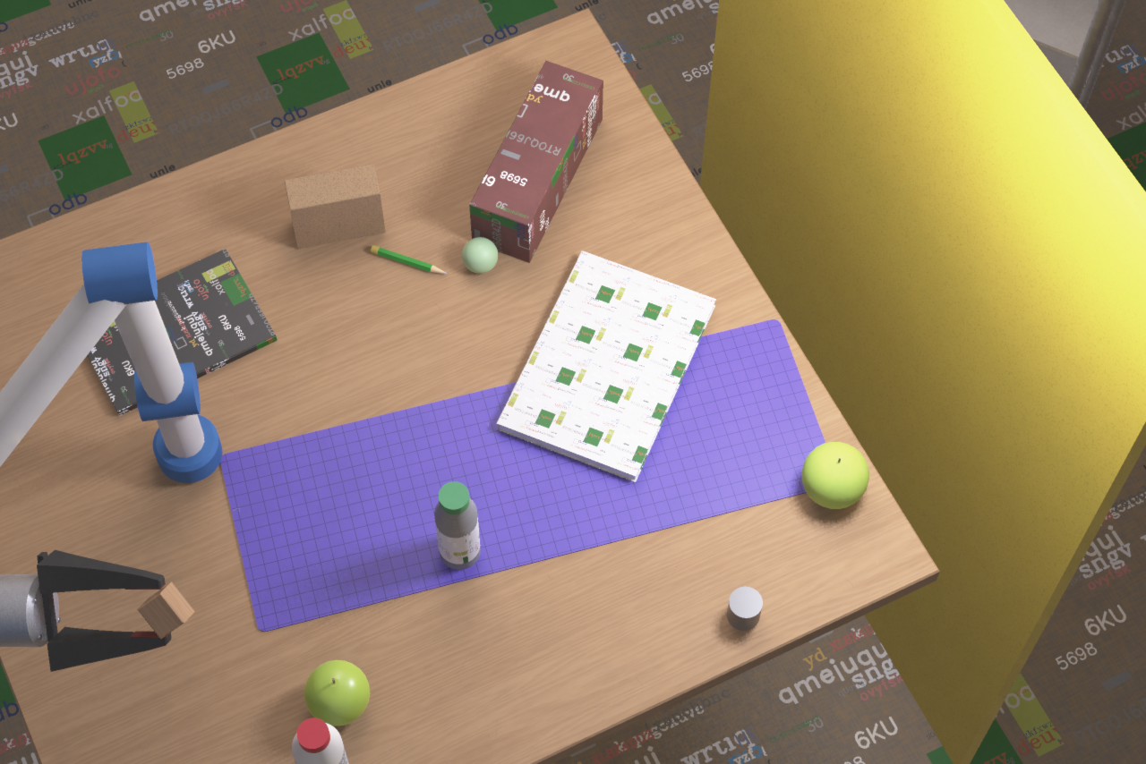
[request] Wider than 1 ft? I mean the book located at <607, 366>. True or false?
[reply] false
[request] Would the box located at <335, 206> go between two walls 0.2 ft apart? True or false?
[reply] false
